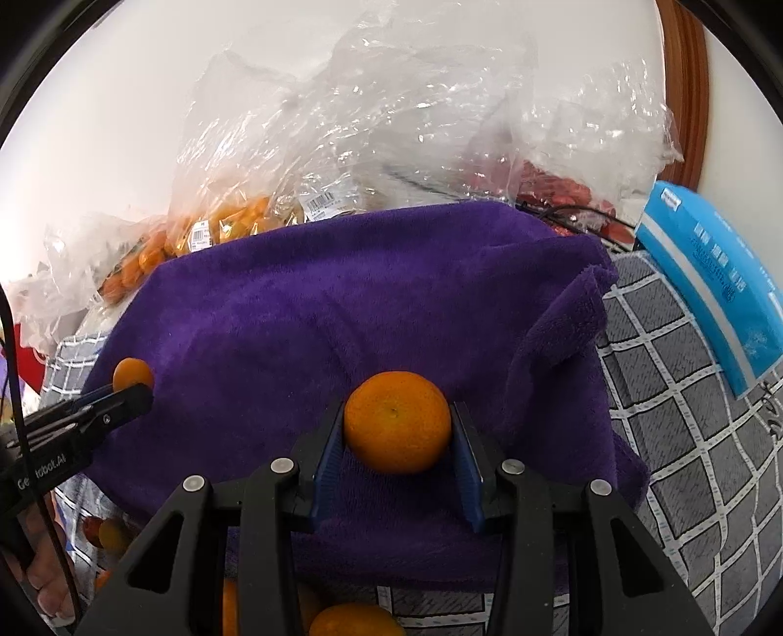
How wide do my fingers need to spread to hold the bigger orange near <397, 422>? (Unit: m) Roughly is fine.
0.04 metres
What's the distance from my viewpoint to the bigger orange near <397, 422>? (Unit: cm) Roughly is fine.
10 centimetres
